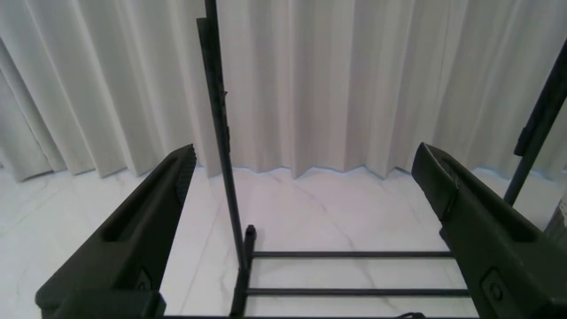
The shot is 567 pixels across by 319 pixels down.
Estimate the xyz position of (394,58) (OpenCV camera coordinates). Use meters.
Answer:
(0.441, -0.404, 1.129)

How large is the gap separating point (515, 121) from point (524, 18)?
42.1 cm

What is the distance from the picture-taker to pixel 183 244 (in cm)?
103.6

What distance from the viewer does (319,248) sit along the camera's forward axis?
39.84 inches

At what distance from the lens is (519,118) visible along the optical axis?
123.2 centimetres

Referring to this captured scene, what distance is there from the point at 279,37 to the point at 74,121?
1009mm

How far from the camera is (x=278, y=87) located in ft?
4.074

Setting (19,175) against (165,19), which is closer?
(165,19)

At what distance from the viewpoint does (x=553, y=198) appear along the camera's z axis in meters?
1.207

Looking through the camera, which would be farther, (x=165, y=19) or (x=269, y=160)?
(x=269, y=160)

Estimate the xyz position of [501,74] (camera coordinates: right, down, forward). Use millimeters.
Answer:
(891, -350, 1162)

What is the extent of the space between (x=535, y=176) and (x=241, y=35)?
1.476 metres

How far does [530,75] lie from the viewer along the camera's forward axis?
115.3 cm

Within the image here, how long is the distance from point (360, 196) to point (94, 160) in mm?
1240

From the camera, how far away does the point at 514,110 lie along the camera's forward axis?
1.233 m

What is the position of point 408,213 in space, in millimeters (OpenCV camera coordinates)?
(509, 210, 1158)

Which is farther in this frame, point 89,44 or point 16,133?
point 16,133

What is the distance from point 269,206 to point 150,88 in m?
0.739

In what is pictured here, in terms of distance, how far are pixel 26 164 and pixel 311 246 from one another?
1.422 meters

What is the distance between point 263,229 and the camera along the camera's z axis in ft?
3.612

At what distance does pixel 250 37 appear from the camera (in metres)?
1.126
